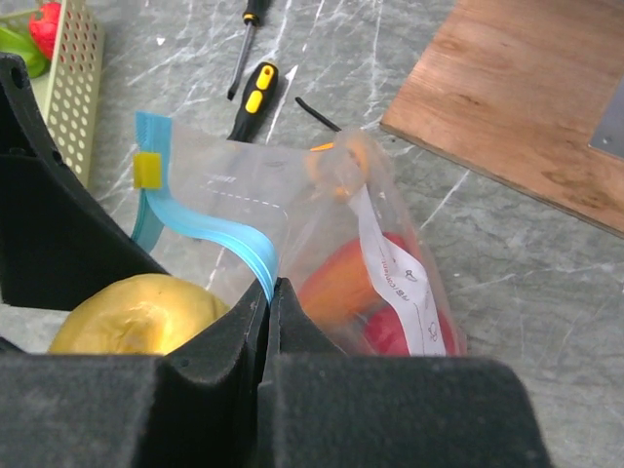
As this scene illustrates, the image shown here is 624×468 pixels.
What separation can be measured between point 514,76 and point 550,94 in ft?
0.118

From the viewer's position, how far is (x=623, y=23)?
16.21 inches

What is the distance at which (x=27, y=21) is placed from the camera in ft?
1.609

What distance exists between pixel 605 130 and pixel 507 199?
101 millimetres

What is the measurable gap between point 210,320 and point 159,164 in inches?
2.41

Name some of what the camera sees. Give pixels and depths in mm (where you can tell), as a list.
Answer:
- bag [326,209]
- blue zipper [210,231]: 141 mm

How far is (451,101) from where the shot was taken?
410 mm

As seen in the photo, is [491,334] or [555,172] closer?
[491,334]

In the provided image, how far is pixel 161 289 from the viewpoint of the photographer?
0.139 metres

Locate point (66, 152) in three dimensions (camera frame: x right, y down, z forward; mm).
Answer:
(-248, -82, 411)

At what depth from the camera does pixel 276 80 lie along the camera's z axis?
44.2cm

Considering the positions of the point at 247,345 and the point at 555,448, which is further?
the point at 555,448

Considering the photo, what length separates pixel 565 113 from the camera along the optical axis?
0.391 meters

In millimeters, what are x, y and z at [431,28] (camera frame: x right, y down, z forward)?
(126, -218, 454)

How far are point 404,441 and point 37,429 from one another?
0.085 ft

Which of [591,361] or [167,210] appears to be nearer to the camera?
[167,210]

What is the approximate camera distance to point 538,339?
0.348 meters

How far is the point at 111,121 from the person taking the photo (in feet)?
1.553
